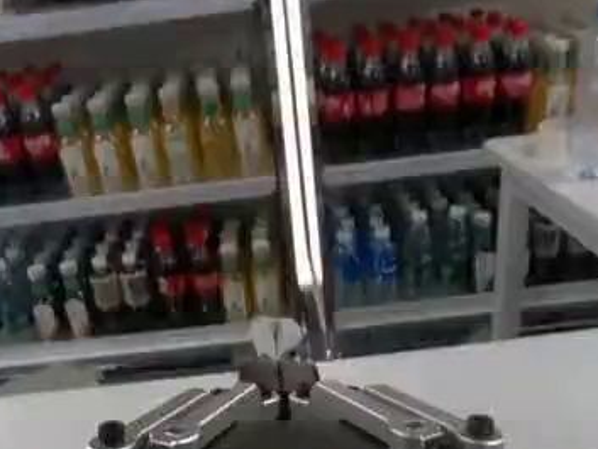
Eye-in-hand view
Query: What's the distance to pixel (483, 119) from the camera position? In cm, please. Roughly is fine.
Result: 117 centimetres
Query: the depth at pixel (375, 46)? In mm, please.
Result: 1143 millimetres
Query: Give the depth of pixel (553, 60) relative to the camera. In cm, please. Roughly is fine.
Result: 113 centimetres
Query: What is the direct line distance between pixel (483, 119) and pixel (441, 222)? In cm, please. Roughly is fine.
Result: 23 centimetres
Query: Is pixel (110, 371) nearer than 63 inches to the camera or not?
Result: yes
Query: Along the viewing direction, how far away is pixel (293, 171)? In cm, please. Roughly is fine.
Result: 105 centimetres
